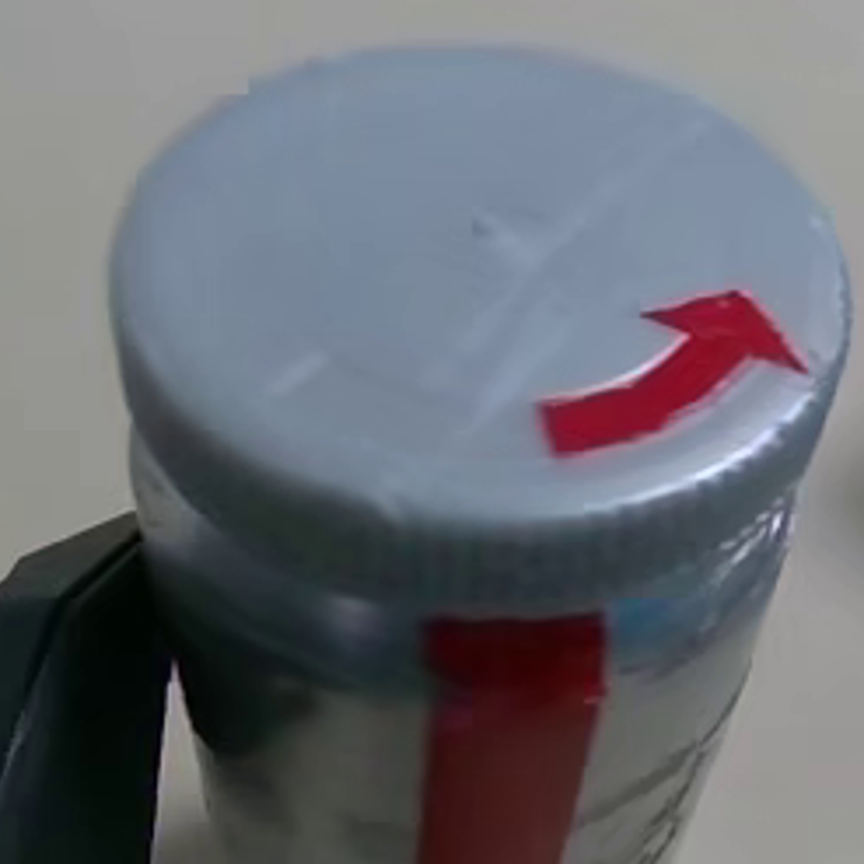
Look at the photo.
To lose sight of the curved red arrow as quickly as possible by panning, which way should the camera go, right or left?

Left.

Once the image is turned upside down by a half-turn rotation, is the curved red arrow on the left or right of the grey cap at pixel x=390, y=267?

Left.

